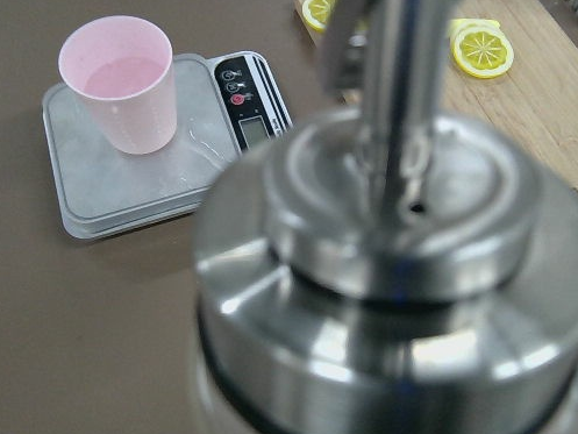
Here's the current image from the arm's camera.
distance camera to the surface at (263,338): 153mm.
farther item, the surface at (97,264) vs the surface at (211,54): The surface at (211,54).
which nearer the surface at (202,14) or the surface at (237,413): The surface at (237,413).
